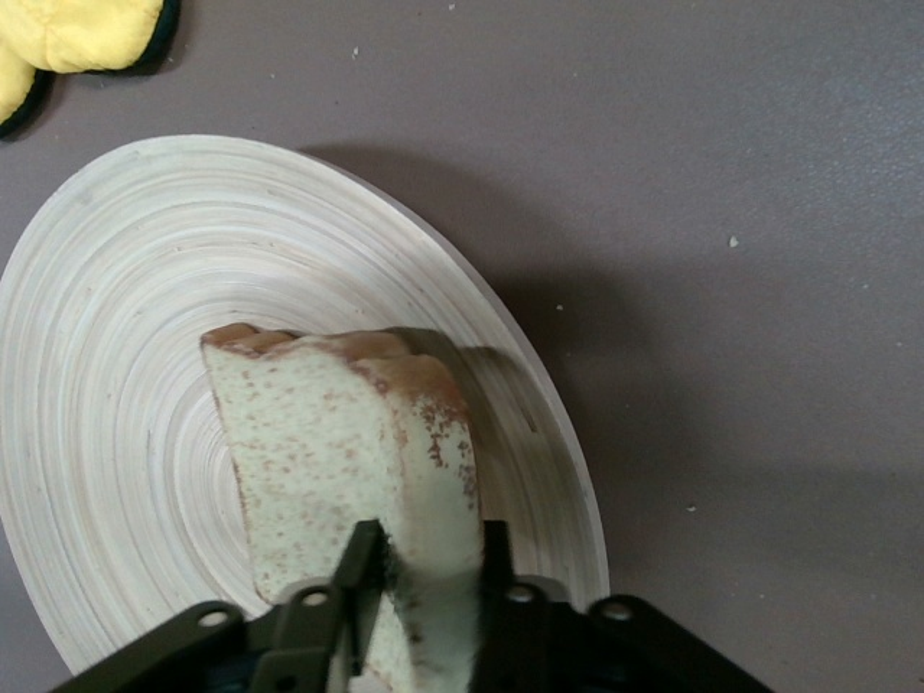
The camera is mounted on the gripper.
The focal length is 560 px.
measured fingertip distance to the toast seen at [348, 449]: 3.9 centimeters
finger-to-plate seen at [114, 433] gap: 18.8 centimeters
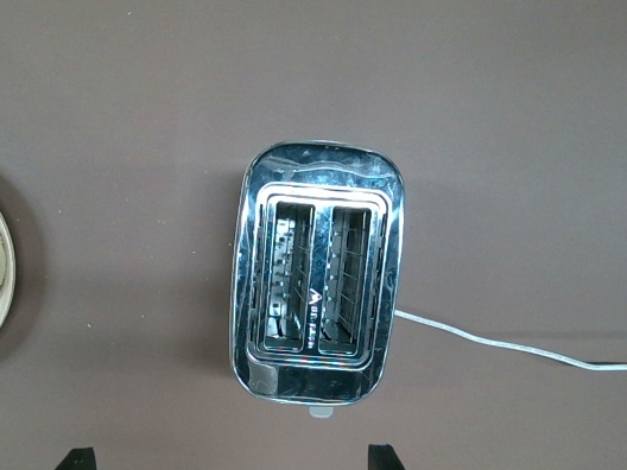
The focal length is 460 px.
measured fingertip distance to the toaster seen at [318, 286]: 27.8 centimeters
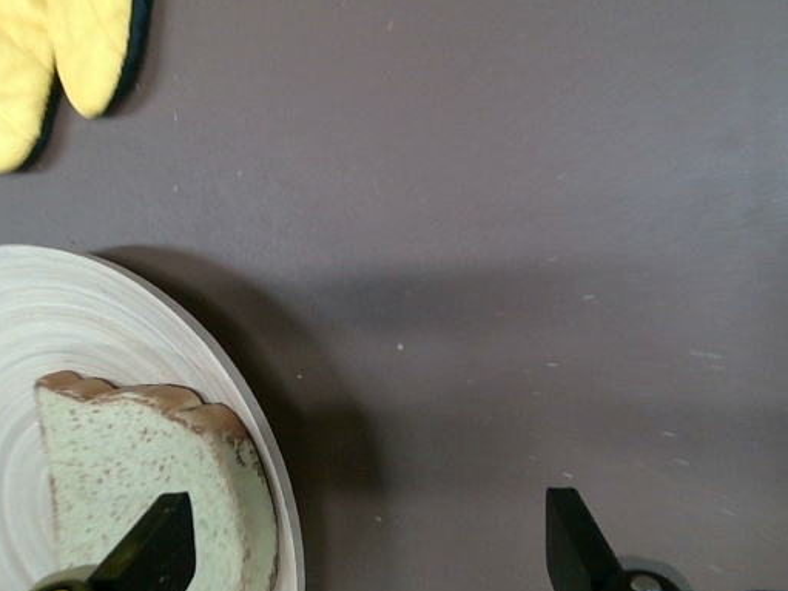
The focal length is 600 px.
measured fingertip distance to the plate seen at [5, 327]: 26.4 centimeters
